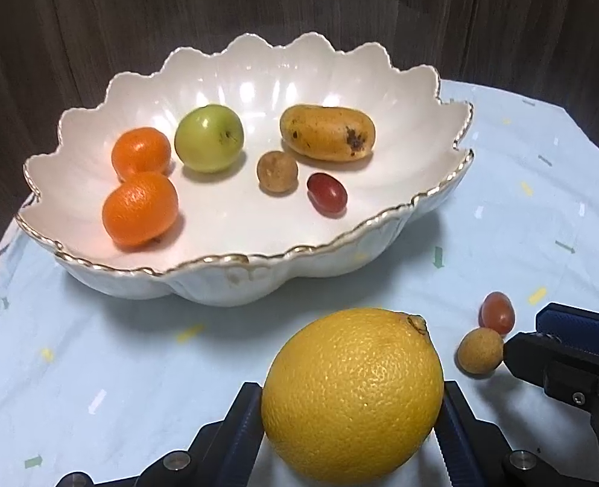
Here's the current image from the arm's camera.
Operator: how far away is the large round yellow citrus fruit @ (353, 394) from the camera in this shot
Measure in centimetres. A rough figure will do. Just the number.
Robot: 9
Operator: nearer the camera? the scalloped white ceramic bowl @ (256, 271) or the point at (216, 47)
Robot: scalloped white ceramic bowl @ (256, 271)
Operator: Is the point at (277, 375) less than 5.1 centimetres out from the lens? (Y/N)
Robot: N
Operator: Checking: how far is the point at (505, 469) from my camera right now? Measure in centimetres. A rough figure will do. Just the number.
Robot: 6
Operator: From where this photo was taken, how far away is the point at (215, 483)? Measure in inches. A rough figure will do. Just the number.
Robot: 3
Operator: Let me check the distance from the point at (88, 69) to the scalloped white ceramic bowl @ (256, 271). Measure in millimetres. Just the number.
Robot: 509
